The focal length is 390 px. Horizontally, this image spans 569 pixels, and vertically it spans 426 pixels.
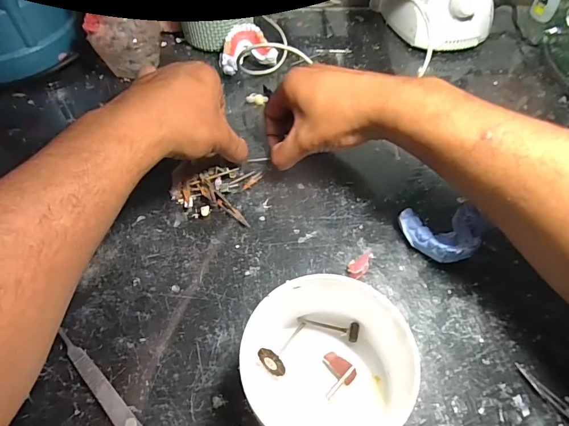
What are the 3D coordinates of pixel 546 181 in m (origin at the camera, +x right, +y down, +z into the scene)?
(0.140, -0.017, 0.209)

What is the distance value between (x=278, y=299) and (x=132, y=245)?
0.148 metres

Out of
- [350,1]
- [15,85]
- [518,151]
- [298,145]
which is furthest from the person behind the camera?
[350,1]

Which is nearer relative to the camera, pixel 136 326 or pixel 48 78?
pixel 136 326

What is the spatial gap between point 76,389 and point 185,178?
0.184 meters

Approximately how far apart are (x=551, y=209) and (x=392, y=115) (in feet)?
0.360

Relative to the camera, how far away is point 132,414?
0.785ft

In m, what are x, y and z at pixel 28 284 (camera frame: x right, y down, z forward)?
(-0.119, 0.033, 0.183)

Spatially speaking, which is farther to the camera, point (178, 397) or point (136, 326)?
point (136, 326)

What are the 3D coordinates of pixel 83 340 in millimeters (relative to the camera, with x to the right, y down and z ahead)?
(-137, 87, 267)

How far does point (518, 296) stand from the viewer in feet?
0.942

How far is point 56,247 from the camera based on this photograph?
0.648 feet

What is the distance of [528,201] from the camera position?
216 millimetres

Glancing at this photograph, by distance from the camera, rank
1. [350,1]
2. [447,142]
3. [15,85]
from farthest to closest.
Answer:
[350,1], [15,85], [447,142]

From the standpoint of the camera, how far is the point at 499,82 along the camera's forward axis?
0.445 m

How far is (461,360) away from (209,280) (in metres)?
0.184

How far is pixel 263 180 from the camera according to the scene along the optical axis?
355 millimetres

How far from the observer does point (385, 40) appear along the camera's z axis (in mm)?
504

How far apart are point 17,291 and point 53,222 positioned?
1.44 inches

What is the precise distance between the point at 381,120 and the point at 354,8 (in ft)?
1.157

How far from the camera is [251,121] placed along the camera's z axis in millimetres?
405

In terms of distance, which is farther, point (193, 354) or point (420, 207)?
point (420, 207)

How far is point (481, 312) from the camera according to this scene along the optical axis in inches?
11.03
